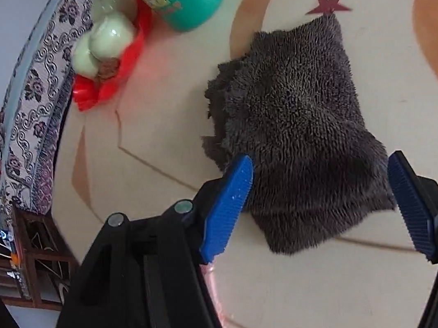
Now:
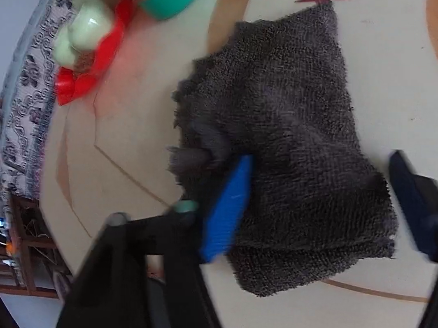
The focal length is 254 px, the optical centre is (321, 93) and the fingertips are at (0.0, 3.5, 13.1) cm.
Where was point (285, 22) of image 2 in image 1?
[299, 31]
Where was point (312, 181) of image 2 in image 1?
[328, 147]
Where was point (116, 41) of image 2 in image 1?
[138, 51]
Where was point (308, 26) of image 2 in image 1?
[318, 33]
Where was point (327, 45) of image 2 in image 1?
[334, 47]
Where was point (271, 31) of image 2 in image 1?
[288, 38]
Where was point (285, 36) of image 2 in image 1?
[301, 42]
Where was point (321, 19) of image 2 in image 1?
[328, 27]
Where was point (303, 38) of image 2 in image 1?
[315, 42]
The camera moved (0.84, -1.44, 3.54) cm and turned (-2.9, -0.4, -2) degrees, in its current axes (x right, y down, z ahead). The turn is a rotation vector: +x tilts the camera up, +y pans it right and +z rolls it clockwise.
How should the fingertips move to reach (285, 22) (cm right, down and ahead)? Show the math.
Same point in image 1: (299, 31)
Lens distortion: small
Without the rotation = (299, 31) rotated by (2.9, 0.4, 2) degrees = (303, 17)
Shift in x = 303 - 285 = 18 px
Pixels from centre = 303 - 321 = -18 px
Depth = (focal length * move right - pixels from centre * move ahead) / shift = (254 * 0.84 - (-18) * 3.54) / 18 = (213.36 - (-63.72)) / 18 = 277.08 / 18 = 15.4 cm
Right of the camera: about -2.3 cm
Down from the camera: about -4.5 cm
Offset = (right, down, depth) - fingertips = (-2.3, -4.5, 15.4) - (0.0, 3.5, 13.1) = (-2.3, -8.0, 2.3) cm
Between the fingers? no
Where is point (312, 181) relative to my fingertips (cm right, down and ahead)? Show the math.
Same point in image 1: (328, 147)
Lens distortion: too large to triangulate
Depth by eye: about 10.1 cm
Right of the camera = (x - centre x) * depth / focal length = (312 - 321) * 10.1 / 254 = -0.4 cm
Down from the camera = (y - centre y) * depth / focal length = (181 - 93) * 10.1 / 254 = 3.5 cm
Offset = (right, down, depth) - fingertips = (-0.4, 3.5, 10.1) - (0.0, 3.5, 13.1) = (-0.4, 0.0, -3.0) cm
Between the fingers? maybe
